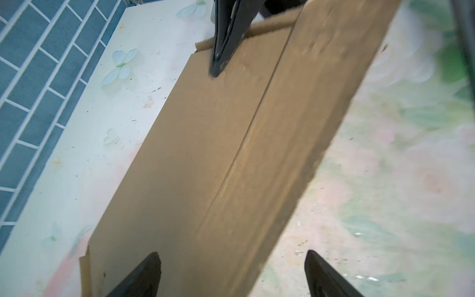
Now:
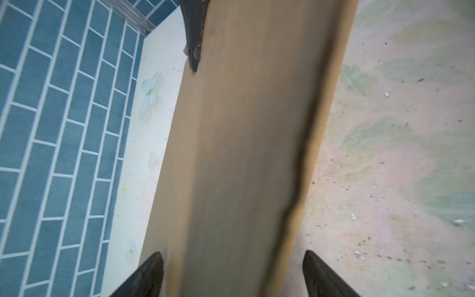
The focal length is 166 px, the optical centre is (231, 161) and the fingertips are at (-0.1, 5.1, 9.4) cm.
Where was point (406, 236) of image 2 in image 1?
[328, 241]
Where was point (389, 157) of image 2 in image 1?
[327, 185]
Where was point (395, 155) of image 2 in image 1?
[331, 184]
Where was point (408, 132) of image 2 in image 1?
[340, 170]
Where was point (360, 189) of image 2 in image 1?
[305, 204]
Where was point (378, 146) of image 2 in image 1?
[321, 175]
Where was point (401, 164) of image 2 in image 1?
[333, 191]
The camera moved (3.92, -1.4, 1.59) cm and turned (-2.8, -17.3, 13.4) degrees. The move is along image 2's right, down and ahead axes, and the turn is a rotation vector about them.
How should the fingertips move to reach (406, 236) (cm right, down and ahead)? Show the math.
Same point in image 1: (328, 241)
Lens distortion: small
With the camera's turn undone = (328, 241) rotated by (2.8, 17.3, -13.4) degrees = (431, 215)
Disparity in x = 431 − 406 = 25 px
Pixels from centre = 431 − 231 = 200 px
Depth = (focal length × move right − pixels from centre × move ahead) / disparity = (166 × 3.92 − 200 × 1.59) / 25 = (650.72 − 318) / 25 = 332.72 / 25 = 13.3 cm
Right of the camera ≈ 14.1 cm
Down from the camera ≈ 5.5 cm
Offset = (right, down, depth) − fingertips = (14.1, 5.5, 13.3) − (-0.1, 5.1, 9.4) = (14.2, 0.4, 3.9) cm
Between the fingers? no
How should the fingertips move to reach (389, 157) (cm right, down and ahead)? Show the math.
Same point in image 1: (327, 185)
Lens distortion: small
With the camera's turn undone = (327, 185) rotated by (2.8, 17.3, -13.4) degrees = (413, 146)
Disparity in x = 413 − 389 = 24 px
Pixels from centre = 413 − 231 = 182 px
Depth = (focal length × move right − pixels from centre × move ahead) / disparity = (166 × 3.92 − 182 × 1.59) / 24 = (650.72 − 289.38) / 24 = 361.34 / 24 = 15.1 cm
Right of the camera = (x − centre x) × depth / focal length = (389 − 231) × 15.1 / 166 = 14.4 cm
Down from the camera = (y − centre y) × depth / focal length = (157 − 161) × 15.1 / 166 = -0.4 cm
Offset = (right, down, depth) − fingertips = (14.4, -0.4, 15.1) − (-0.1, 5.1, 9.4) = (14.5, -5.5, 5.7) cm
Between the fingers? no
